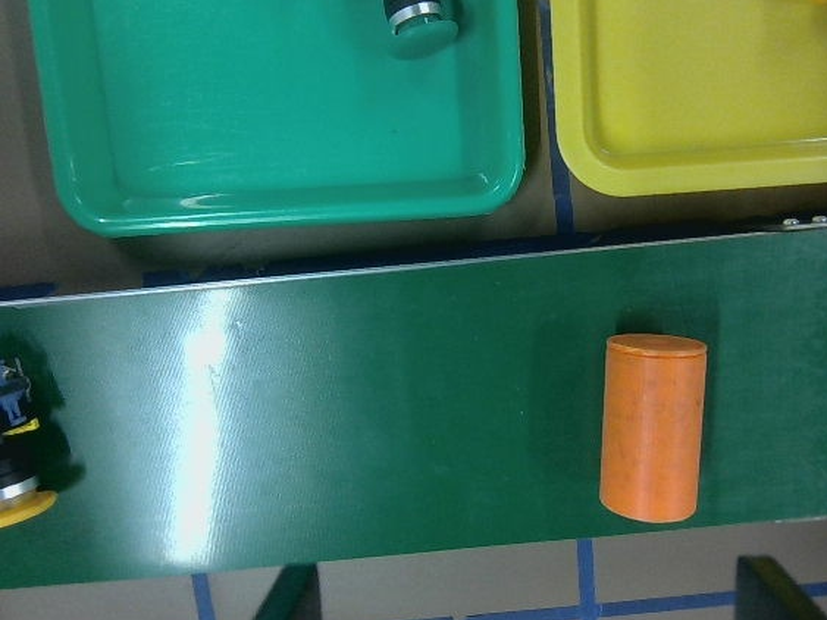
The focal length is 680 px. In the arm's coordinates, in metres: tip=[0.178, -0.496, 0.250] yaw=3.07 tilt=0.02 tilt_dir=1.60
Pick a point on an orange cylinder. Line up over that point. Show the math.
Orange cylinder: pixel (654, 379)
Going straight down, the gripper lands at: (497, 402)
Gap right in the picture ≈ 0.071 m
Gap up in the picture ≈ 0.017 m
Picture right, in the arm's axes = (cos(yaw), sin(yaw)) = (cos(3.07), sin(3.07)) = (-0.997, 0.072)
Picture up, in the arm's axes = (-sin(yaw), cos(yaw)) = (-0.072, -0.997)
Move = gap right * picture right + gap up * picture up = 0.071 * (-0.997, 0.072) + 0.017 * (-0.072, -0.997) = (-0.072, -0.012) m
Target = tip + move = (0.178, -0.496) + (-0.072, -0.012) = (0.106, -0.508) m
Length of the move = sqrt((-0.072)^2 + (-0.012)^2) = 0.073 m
Lined up to begin with (within 0.02 m)? 0.073 >= 0.02, so no
